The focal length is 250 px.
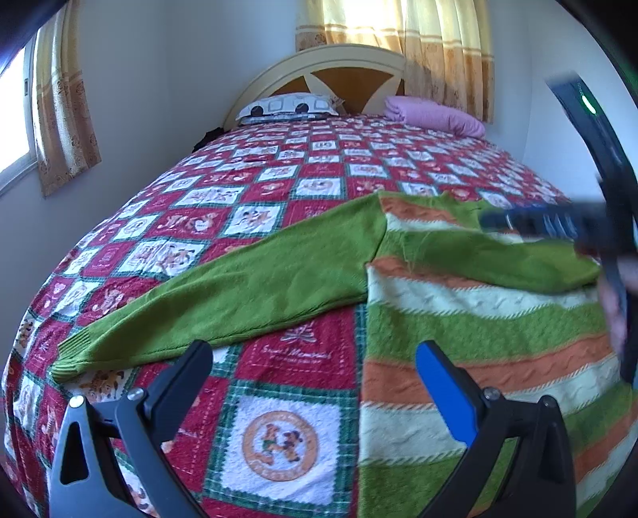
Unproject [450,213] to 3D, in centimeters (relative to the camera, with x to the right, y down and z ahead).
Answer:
(21.4, -8.9, 32.6)

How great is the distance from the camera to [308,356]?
17.9 cm

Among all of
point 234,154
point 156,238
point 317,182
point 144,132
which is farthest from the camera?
point 144,132

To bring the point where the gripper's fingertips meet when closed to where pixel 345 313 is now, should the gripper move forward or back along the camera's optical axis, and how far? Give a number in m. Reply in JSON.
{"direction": "forward", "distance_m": 0.080}

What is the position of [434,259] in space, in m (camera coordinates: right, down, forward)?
(0.135, -0.013, 0.245)

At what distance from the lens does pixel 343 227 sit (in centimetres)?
30.6

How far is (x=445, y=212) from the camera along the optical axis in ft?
1.070

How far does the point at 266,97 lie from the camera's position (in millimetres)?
1419

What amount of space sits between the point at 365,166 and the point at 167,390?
1.794ft

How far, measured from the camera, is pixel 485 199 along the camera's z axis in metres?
0.387

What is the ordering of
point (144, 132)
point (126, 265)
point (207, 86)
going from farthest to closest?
point (207, 86)
point (144, 132)
point (126, 265)

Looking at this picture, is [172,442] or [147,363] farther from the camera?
[147,363]

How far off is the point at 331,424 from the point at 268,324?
97 millimetres

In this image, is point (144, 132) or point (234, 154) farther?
point (144, 132)

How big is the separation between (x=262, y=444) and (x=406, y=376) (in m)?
0.109

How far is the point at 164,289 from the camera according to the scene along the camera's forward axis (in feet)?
0.766

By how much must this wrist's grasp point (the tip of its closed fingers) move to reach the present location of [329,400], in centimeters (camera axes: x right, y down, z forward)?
(1.3, 5.3, 1.9)

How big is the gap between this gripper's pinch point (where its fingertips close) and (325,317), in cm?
7.8

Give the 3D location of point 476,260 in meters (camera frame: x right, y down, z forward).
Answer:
(0.194, -0.013, 0.241)

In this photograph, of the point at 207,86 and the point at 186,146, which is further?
the point at 186,146

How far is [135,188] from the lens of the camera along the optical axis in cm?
122.6

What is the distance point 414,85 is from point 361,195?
154.4 centimetres

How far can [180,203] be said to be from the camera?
415 mm

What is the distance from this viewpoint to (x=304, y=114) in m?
1.167

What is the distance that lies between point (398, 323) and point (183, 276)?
22.7cm

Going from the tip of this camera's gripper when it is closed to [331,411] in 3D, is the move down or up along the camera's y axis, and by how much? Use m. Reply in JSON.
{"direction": "down", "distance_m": 0.059}

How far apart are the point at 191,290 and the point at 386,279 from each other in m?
0.191
